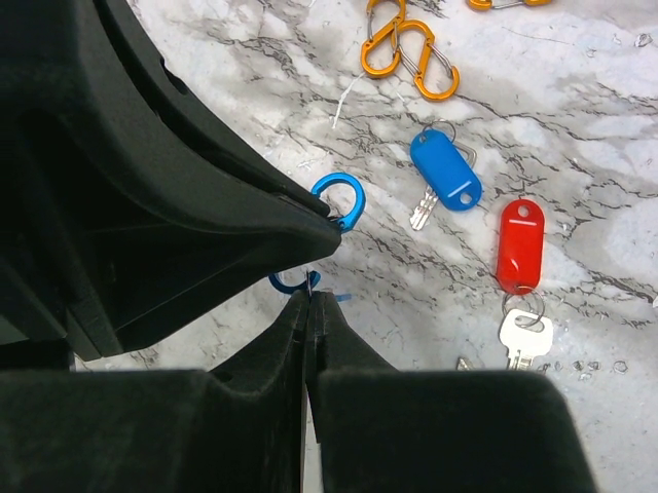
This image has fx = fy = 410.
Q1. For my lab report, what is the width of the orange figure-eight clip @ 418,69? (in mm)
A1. 20

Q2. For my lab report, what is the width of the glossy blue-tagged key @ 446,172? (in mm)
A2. 22

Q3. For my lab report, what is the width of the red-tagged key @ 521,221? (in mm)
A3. 21

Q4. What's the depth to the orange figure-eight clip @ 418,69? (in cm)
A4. 22.2

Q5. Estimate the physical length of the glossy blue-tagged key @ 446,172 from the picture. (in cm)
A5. 4.8

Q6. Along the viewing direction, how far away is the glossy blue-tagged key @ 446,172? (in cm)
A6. 21.3

